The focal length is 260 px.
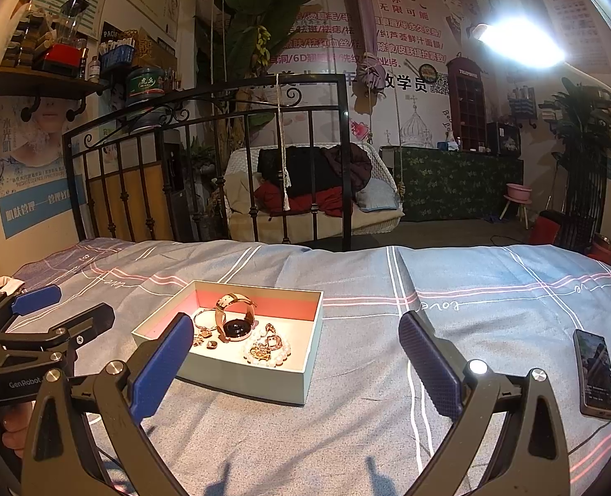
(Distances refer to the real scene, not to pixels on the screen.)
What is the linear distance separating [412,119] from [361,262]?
8.517 feet

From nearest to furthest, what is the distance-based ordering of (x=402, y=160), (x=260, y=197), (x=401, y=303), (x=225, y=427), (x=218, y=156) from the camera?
(x=225, y=427)
(x=401, y=303)
(x=260, y=197)
(x=218, y=156)
(x=402, y=160)

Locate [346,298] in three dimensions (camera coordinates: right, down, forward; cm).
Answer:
(6.4, 7.8, 39.0)

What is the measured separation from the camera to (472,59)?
201.4 centimetres

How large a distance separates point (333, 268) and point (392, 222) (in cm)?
111.8

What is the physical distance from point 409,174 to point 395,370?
2.298 meters

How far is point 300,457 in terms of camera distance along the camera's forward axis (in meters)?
0.151

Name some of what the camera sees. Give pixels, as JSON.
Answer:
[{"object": "hanging swing chair", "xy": [290, 228]}, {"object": "phone", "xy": [595, 372]}]

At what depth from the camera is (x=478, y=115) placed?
2.222 m

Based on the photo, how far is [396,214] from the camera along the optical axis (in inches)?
56.34

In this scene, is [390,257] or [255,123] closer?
[390,257]

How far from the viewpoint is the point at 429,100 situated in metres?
2.286

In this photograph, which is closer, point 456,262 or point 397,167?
point 456,262

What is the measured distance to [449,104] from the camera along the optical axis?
2.291 meters

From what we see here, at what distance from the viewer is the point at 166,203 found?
89.6 centimetres

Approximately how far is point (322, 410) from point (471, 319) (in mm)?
224

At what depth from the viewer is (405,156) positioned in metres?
2.147

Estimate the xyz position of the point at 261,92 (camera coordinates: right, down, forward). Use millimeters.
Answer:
(-396, -1420, 2002)
